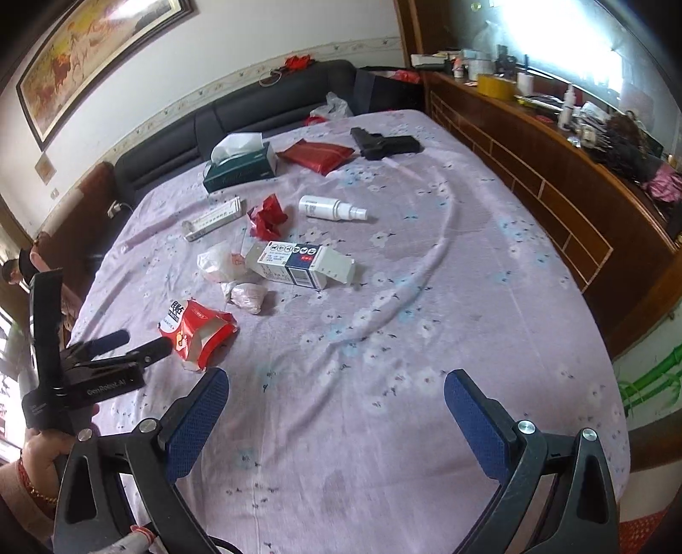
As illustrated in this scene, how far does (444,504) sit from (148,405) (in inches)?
13.01

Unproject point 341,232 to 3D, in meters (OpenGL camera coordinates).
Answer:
(0.006, 0.080, -0.332)

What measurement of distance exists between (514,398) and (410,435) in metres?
0.098

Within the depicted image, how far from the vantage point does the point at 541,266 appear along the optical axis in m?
0.233

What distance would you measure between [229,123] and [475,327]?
5.074 feet

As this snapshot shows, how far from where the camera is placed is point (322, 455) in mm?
188

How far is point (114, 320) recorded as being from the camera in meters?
0.343

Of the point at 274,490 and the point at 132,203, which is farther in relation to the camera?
the point at 132,203

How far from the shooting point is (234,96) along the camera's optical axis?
1098 mm

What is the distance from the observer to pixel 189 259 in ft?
1.236

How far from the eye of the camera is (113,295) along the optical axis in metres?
0.378

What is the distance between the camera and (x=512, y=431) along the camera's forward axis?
2.40 inches

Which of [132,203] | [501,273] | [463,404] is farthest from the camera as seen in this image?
[132,203]

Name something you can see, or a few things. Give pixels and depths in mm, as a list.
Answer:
- white spray bottle [330, 209]: 330 mm
- black toy pistol [384, 143]: 422 mm
- dark headboard [256, 107]: 1110 mm
- red packet [318, 156]: 443 mm
- green tissue box [241, 166]: 431 mm
- long white box [215, 220]: 401 mm

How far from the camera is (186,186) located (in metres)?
0.572

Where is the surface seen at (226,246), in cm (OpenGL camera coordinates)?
(-12.6, 5.4, -27.8)

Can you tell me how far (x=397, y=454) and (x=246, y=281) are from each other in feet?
0.786

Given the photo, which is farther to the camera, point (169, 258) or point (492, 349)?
point (169, 258)
